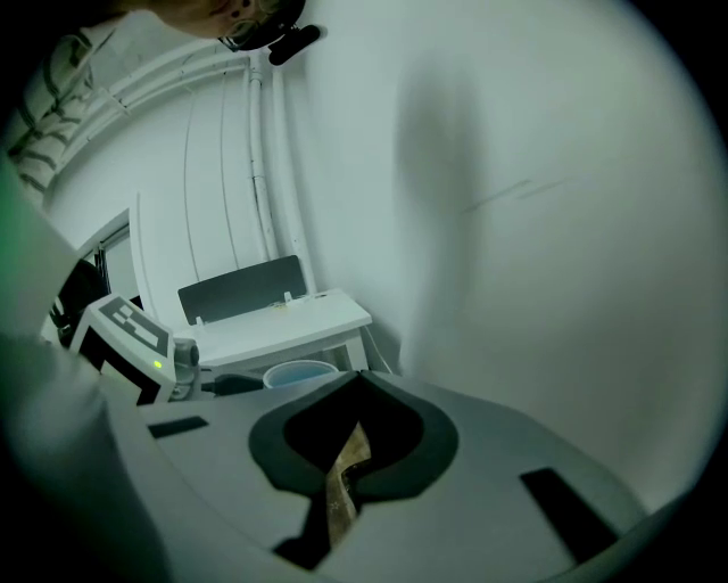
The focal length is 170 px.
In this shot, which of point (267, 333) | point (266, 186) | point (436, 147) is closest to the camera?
point (436, 147)

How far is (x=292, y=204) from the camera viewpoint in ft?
3.077

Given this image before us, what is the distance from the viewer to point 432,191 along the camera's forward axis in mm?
296

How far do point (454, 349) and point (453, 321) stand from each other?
0.235 feet

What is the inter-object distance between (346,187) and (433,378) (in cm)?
83.7

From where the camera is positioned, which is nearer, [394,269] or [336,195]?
[394,269]

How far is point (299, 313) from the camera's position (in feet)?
2.210

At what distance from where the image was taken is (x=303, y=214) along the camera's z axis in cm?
105.6

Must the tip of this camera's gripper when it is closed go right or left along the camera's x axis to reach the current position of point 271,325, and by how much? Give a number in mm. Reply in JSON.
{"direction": "left", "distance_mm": 334}

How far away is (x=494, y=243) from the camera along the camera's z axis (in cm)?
21.6

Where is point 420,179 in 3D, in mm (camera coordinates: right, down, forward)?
(119, -229, 314)

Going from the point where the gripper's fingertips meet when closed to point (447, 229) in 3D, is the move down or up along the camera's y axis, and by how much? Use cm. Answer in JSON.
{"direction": "up", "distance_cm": 16.5}

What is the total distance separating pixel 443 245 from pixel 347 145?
0.596 meters

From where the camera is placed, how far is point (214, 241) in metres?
0.883

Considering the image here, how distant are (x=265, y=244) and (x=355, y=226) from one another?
1.884 ft

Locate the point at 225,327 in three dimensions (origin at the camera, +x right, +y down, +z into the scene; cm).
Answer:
(-64.9, 18.0, 67.8)

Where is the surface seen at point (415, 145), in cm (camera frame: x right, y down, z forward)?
(10.8, -29.6, 28.5)

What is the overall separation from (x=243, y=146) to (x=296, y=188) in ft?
1.571

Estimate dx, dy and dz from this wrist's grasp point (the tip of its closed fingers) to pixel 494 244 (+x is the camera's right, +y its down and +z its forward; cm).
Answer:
(20.2, -12.0, 11.0)

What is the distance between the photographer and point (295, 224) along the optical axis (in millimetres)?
954

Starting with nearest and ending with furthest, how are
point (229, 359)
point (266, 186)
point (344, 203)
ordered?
point (229, 359), point (344, 203), point (266, 186)

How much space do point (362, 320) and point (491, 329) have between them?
320mm

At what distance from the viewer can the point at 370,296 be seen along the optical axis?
0.832m

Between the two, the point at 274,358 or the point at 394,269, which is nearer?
the point at 274,358

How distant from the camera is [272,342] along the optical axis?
1.412ft

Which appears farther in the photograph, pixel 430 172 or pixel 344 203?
pixel 344 203

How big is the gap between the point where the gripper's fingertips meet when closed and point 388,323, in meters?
0.624
